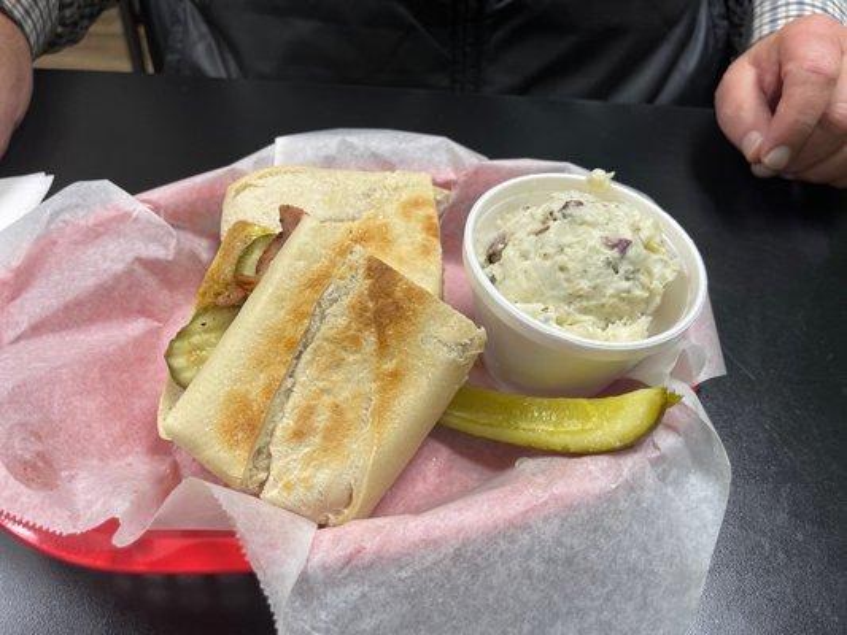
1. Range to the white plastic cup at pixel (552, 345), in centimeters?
41.2 centimeters
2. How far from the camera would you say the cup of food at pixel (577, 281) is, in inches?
16.4 inches
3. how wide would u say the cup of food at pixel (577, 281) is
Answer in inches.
3.5 inches
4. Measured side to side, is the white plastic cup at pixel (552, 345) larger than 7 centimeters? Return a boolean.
True
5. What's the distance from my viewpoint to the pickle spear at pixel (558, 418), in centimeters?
40.7 centimeters
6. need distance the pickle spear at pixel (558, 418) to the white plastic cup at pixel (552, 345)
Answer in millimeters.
26 millimeters
